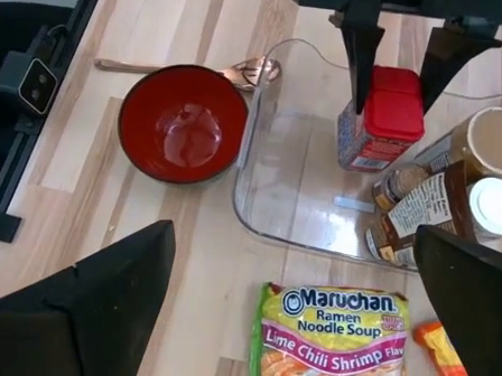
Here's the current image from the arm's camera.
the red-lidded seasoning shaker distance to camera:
28.1 cm
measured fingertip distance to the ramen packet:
23.3 cm
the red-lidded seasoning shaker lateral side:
right
